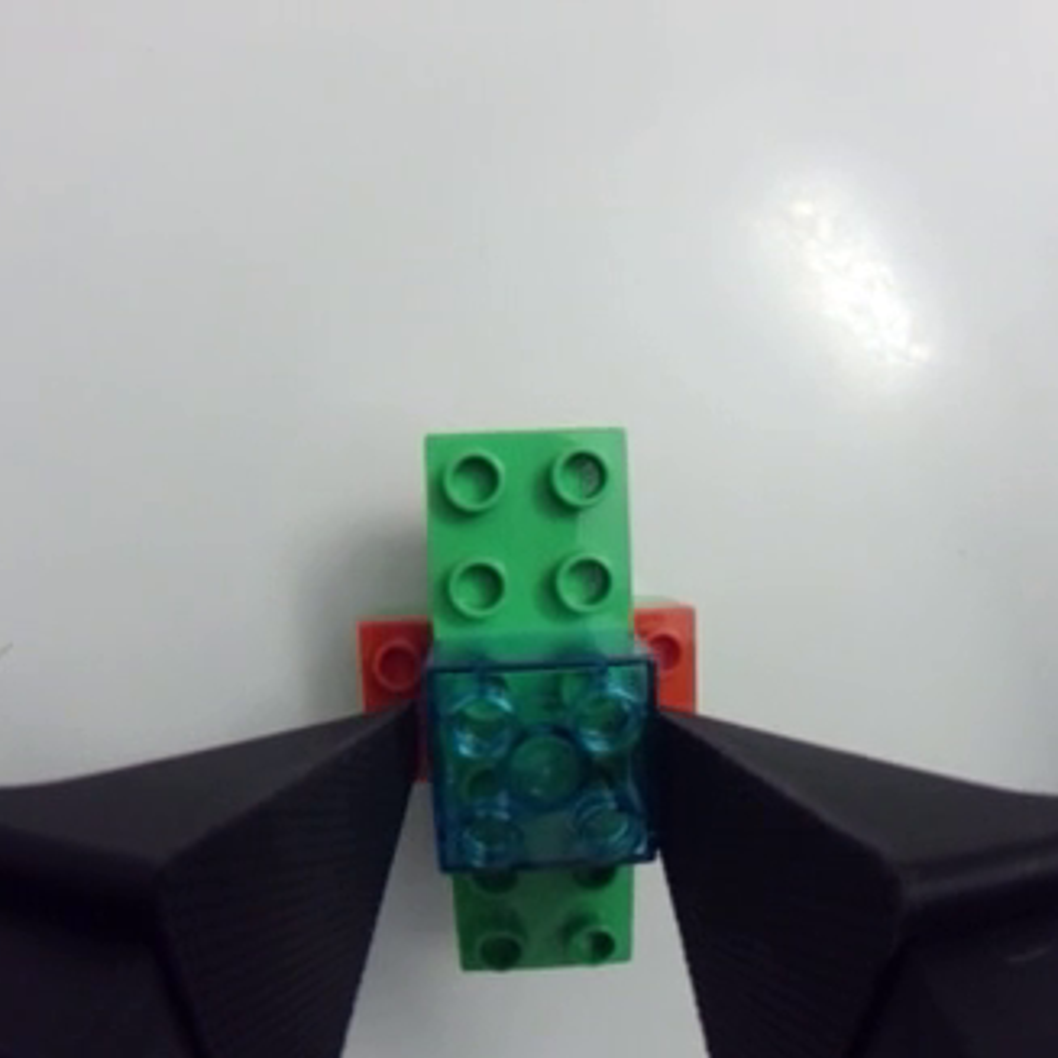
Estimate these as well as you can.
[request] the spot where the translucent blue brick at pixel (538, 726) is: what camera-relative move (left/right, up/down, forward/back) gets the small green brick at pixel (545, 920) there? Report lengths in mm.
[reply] 1 mm to the left / 35 mm up / 8 mm back
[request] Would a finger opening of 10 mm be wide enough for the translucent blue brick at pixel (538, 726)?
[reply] no
